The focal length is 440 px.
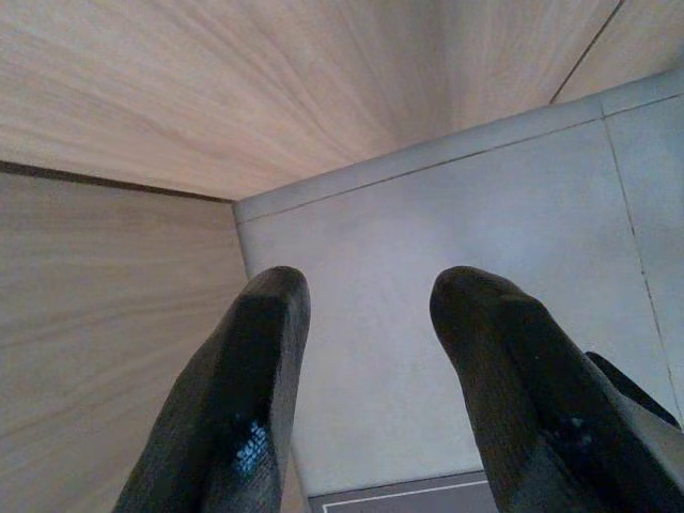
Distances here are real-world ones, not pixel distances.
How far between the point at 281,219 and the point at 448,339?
64.4cm

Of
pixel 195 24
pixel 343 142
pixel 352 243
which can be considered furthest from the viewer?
pixel 352 243

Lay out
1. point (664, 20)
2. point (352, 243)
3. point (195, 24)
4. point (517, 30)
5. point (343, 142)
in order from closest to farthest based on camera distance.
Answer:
point (195, 24), point (517, 30), point (664, 20), point (343, 142), point (352, 243)

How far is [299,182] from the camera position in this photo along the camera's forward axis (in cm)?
71.3

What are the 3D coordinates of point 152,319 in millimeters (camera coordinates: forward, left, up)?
(482, 217, -72)

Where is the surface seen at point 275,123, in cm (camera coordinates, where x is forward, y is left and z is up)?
(40.5, 6.7, 12.2)

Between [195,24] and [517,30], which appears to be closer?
[195,24]

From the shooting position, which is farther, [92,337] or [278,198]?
[278,198]

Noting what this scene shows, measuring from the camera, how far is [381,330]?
2.285ft

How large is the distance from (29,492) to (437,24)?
17.68 inches

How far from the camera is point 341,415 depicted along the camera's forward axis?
72.8cm

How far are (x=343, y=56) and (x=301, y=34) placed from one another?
49 millimetres

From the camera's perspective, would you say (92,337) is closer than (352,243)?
Yes

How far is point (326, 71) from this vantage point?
0.320 m

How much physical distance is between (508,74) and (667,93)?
31.8 centimetres

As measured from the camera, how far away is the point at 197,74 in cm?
27.7

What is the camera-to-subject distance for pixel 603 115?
605 millimetres

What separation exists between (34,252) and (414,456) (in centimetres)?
60.4

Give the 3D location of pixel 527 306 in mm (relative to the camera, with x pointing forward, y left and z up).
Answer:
(73, -30, -9)

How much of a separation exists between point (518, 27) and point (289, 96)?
0.602 ft

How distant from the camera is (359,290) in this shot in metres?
0.699

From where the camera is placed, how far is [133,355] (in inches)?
17.49

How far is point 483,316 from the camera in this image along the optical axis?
7.4cm
